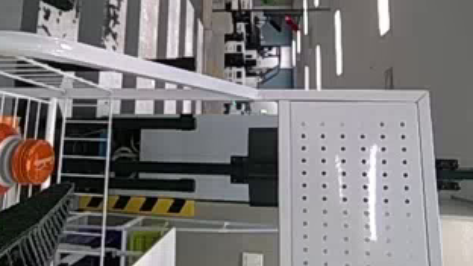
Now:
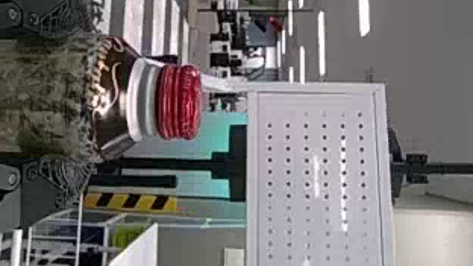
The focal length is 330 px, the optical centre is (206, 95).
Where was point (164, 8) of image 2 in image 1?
[179, 9]
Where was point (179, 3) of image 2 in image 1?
[194, 4]
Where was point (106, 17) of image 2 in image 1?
[122, 20]
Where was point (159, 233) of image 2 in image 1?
[177, 237]
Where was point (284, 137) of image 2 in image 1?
[319, 148]
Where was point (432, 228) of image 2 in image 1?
[461, 235]
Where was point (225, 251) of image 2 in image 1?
[243, 256]
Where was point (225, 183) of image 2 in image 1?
[244, 187]
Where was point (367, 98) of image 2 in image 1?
[410, 106]
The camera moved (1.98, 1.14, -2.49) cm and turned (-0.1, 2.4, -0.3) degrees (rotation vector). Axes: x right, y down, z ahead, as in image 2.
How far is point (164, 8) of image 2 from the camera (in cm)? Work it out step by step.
Same point in image 1: (179, 9)
Lens distortion: small
Without the rotation = (179, 9) rotated by (0.1, -2.4, 0.3) degrees = (165, 8)
Shift in x = 165 − 164 = 1 px, too small to triangulate
Depth ≈ 473.1 cm
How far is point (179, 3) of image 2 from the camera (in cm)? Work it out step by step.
Same point in image 1: (194, 4)
Lens distortion: small
Without the rotation = (194, 4) rotated by (0.1, -2.4, 0.3) degrees = (181, 3)
Shift in x = 181 − 179 = 2 px, too small to triangulate
Depth ≈ 565.0 cm
